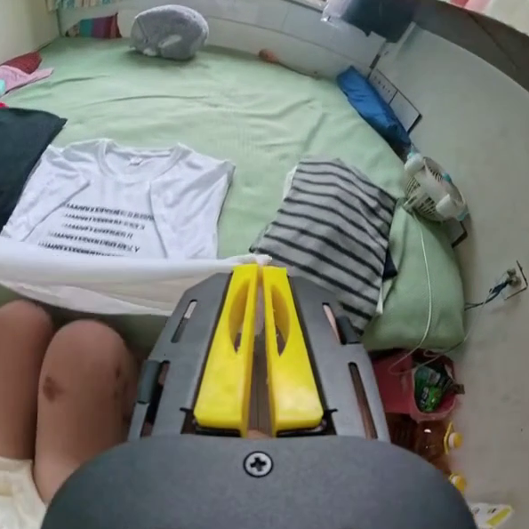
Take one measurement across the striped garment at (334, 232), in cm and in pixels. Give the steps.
Real size ≈ 29.2 cm
Edges: (285, 195), (384, 269)
Apparent size = √((384 − 285)² + (269 − 195)²) = 124 px
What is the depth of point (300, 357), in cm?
7.6
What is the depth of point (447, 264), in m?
0.72
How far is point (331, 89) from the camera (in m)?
1.25
